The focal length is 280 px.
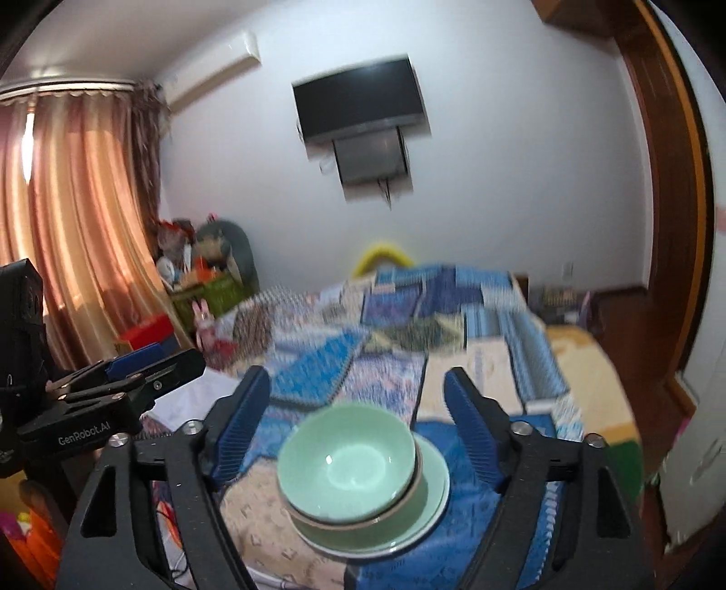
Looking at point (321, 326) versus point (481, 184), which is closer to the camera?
point (321, 326)

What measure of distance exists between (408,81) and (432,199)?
28.16 inches

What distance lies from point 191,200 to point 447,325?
2029 millimetres

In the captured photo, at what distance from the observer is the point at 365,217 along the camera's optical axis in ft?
5.301

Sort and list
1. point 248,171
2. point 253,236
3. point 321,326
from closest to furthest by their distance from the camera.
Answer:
point 321,326
point 248,171
point 253,236

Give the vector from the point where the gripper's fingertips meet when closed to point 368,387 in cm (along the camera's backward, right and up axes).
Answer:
(-34.6, 2.1, -11.4)

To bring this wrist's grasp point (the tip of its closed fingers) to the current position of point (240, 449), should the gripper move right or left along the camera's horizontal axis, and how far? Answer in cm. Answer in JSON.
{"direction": "left", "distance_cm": 4.3}

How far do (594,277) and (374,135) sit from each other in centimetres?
173.2

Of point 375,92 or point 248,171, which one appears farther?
point 248,171

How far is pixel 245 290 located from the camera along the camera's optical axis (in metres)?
1.797

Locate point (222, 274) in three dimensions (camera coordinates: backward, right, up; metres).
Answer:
(-1.651, -0.853, 0.174)

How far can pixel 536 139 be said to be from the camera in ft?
3.904

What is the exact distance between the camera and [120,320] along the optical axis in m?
1.289

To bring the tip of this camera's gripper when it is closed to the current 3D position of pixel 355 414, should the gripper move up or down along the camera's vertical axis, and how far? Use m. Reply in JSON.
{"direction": "down", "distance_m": 0.089}

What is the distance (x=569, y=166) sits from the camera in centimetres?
119.4

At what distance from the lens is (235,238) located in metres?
1.710

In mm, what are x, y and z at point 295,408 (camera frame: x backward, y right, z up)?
(-481, -110, -196)

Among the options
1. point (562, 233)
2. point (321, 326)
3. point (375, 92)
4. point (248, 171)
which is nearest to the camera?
point (321, 326)

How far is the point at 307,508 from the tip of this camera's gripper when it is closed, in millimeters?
172

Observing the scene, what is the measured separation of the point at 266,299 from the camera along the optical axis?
1145 millimetres

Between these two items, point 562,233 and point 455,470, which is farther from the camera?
point 562,233

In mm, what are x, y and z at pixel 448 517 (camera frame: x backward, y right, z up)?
(-217, 98, -226)

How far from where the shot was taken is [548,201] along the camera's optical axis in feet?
4.345

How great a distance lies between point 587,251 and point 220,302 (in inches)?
94.74

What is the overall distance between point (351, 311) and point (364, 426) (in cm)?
65.1

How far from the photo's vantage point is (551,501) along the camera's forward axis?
18.4 cm

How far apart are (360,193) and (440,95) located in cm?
78.3
